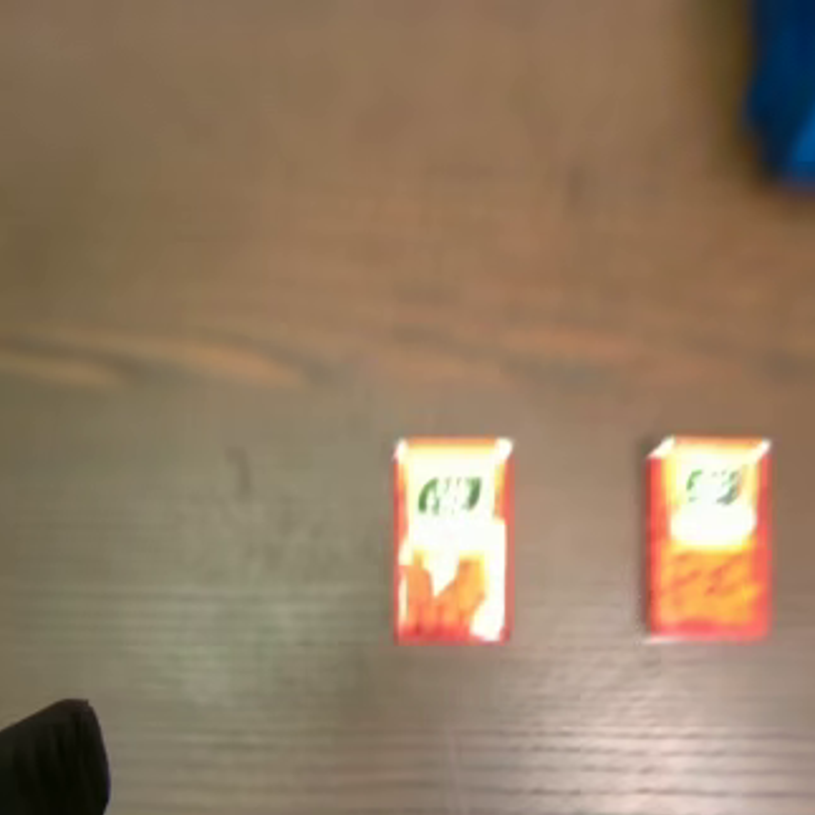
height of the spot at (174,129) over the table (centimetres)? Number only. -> 0.0
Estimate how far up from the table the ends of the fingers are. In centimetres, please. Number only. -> 17.5
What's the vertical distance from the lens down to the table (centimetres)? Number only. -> 27.6
